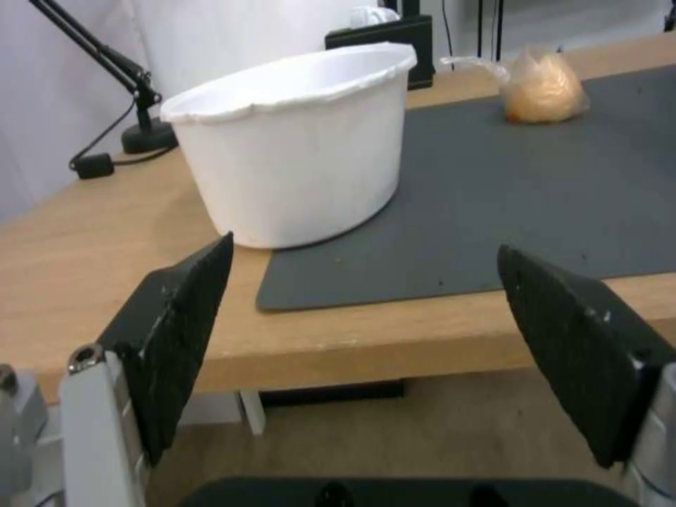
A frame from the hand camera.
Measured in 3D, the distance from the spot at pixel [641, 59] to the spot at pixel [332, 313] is twenty-six inches.
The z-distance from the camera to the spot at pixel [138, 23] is thirty inches.
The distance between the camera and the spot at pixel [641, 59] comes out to twenty-two inches.
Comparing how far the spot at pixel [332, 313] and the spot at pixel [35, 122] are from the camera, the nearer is the spot at pixel [332, 313].
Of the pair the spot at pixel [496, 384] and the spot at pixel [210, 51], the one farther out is the spot at pixel [496, 384].
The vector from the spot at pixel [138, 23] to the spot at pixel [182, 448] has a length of thirty-seven inches.
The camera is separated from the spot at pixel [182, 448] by forty-four inches.
